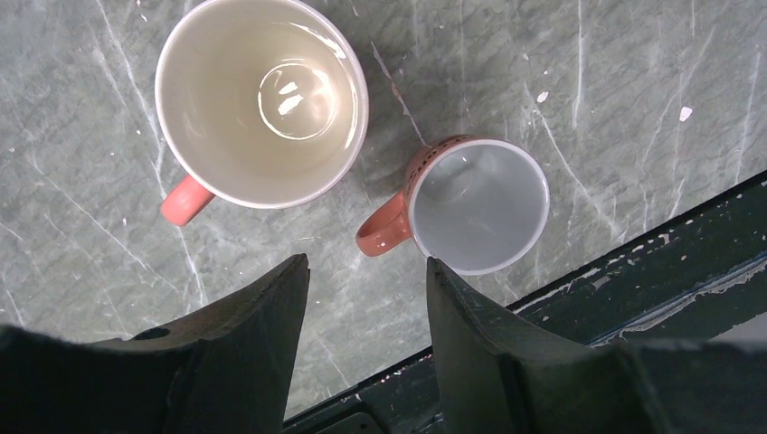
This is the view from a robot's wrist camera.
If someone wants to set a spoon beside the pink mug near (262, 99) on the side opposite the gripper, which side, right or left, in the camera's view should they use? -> left
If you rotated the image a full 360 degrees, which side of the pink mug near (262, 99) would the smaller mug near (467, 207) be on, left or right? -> right
